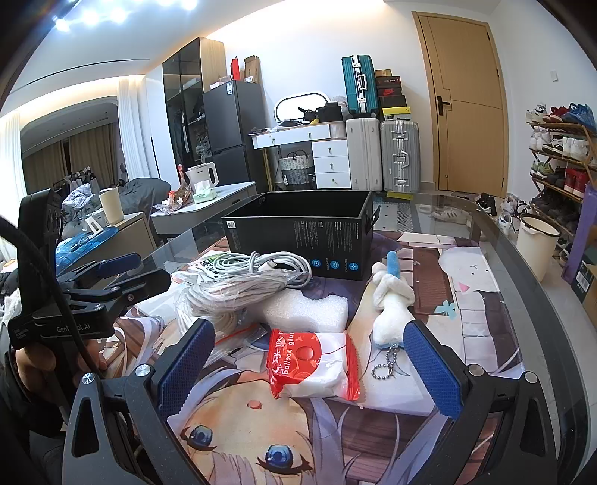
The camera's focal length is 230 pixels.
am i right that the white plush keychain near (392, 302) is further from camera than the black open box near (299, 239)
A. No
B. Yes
A. No
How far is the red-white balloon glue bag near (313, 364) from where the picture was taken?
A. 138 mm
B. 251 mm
A. 138 mm
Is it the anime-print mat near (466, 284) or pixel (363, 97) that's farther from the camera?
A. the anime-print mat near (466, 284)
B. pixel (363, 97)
B. pixel (363, 97)
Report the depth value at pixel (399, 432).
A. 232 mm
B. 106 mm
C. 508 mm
B. 106 mm
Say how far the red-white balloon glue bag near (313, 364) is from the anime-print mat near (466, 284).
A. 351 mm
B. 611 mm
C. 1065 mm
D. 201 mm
D. 201 mm
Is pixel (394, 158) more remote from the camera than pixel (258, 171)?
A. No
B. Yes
A. No
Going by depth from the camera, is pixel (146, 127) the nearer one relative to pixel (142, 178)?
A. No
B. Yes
A. No
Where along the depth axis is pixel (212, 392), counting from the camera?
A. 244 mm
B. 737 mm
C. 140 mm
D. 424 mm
C. 140 mm
